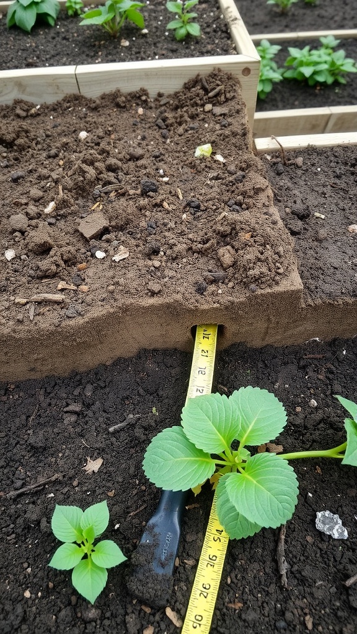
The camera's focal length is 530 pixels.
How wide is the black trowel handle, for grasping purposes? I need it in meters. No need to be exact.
0.03 m.
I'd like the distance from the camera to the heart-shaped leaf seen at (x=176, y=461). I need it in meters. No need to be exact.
0.52 m.
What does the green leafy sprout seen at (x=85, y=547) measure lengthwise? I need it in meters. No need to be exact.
0.09 m.
